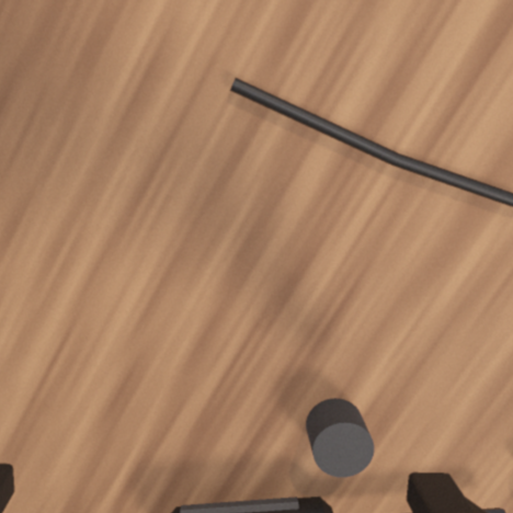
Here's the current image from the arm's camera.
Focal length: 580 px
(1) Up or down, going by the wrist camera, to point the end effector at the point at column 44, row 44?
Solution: Up, in the camera frame.
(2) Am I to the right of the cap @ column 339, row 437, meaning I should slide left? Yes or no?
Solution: No
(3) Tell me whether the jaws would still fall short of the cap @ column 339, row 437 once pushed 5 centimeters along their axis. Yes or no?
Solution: No
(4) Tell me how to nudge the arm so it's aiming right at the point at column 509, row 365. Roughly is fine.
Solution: Translate 9 centimeters to the right and 1 centimeter up.
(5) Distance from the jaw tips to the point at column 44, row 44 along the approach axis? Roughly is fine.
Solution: Approx. 3 centimeters.
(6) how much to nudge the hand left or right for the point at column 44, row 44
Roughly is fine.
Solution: 4 centimeters to the left or so.
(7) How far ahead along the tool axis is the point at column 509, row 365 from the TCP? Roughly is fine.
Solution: Close to 4 centimeters.
